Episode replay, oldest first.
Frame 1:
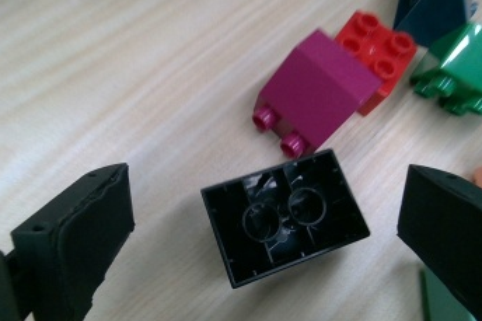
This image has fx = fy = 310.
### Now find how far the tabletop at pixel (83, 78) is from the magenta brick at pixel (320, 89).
approximately 0.101 meters

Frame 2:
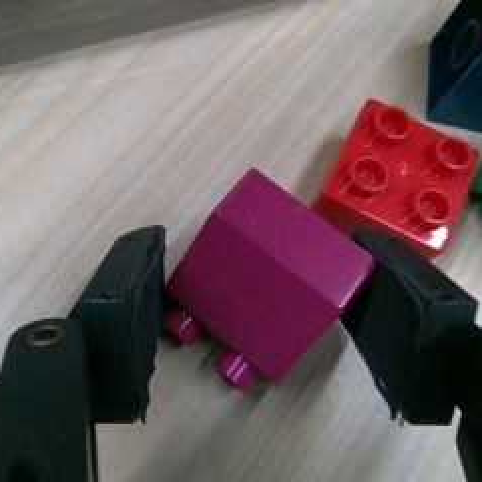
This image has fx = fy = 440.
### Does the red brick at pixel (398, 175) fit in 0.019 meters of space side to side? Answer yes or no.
no

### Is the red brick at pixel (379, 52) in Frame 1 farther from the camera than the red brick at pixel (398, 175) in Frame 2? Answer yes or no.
yes

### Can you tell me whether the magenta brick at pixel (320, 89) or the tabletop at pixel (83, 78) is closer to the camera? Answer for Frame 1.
the magenta brick

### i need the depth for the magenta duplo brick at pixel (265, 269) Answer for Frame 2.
approximately 0.080 meters

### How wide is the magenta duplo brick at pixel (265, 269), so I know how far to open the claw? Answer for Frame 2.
approximately 0.029 meters

